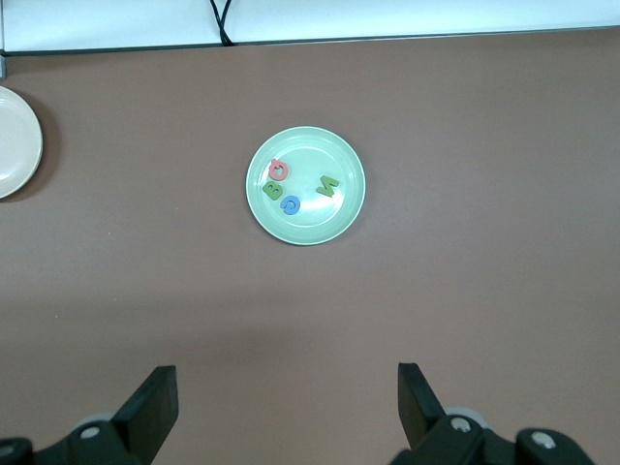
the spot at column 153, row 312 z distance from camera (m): 0.640
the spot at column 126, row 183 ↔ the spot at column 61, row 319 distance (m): 0.258
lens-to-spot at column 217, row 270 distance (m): 0.643
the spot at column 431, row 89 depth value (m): 0.656
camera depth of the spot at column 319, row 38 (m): 0.664
